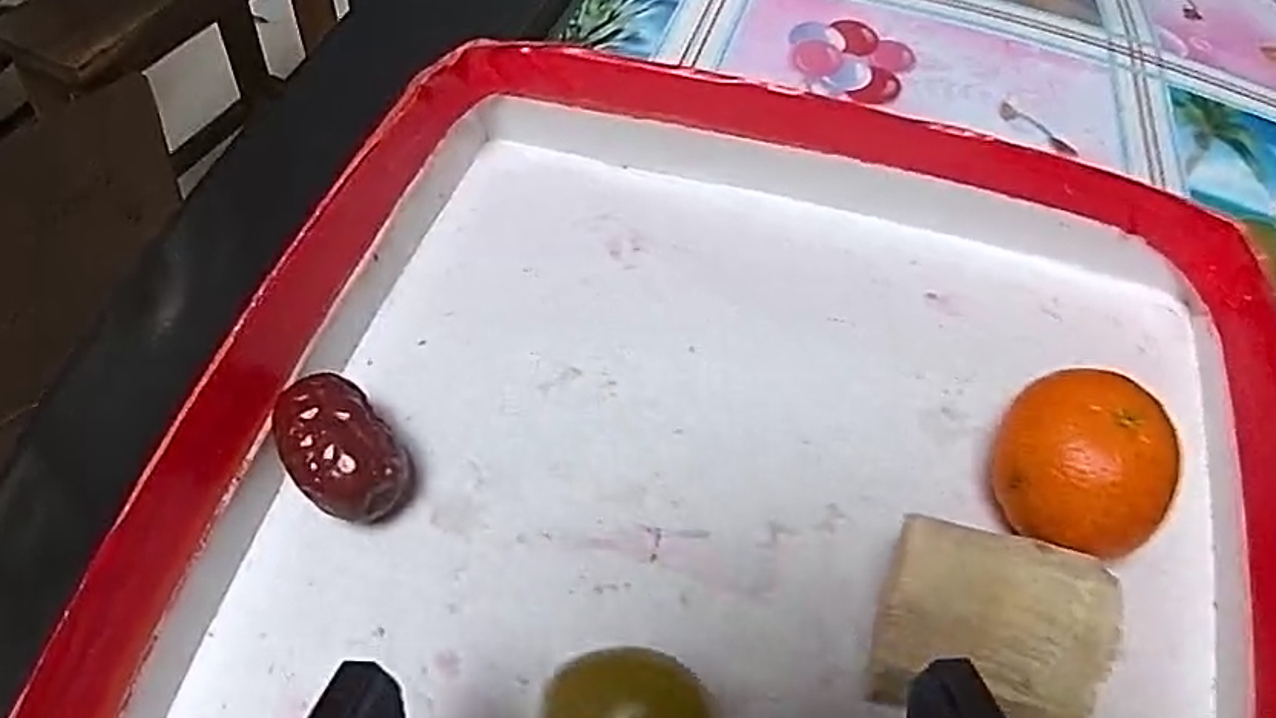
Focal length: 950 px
Q1. If the dark red date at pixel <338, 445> were pushed sideways until it fit snugly against the orange at pixel <1088, 445>, which way would it travel in the photo, left or right? Format: JSON
A1. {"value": "right"}

Q2. If one person said the dark red date is left of the orange at pixel <1088, 445> and another said the orange at pixel <1088, 445> is left of the dark red date, which claim would be wrong, the second claim or the first claim? Format: JSON
A2. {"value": "the second claim"}

